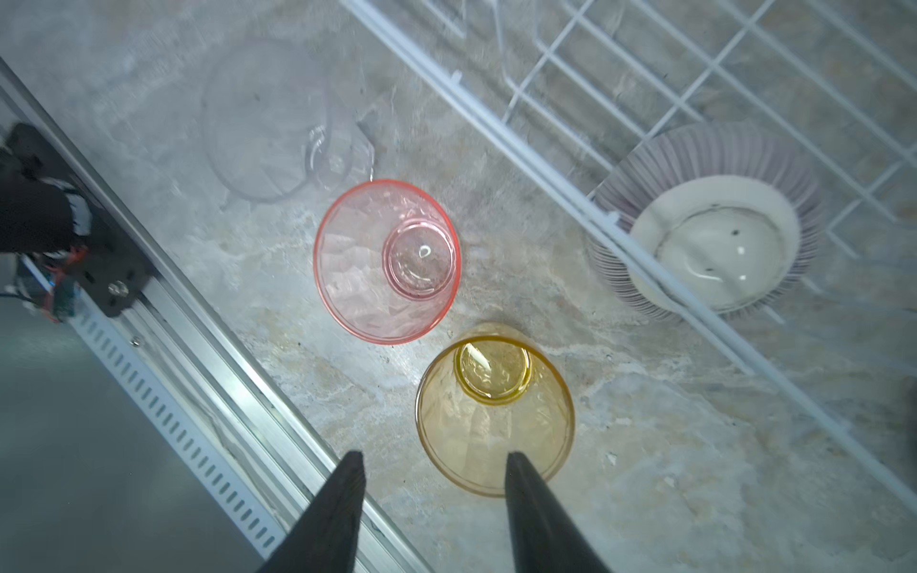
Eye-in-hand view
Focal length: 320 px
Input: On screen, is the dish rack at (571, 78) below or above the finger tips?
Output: above
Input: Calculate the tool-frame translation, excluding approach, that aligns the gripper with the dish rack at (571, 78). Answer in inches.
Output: right: 4.0; up: 4.3
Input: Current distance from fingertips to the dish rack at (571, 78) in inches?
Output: 9.9
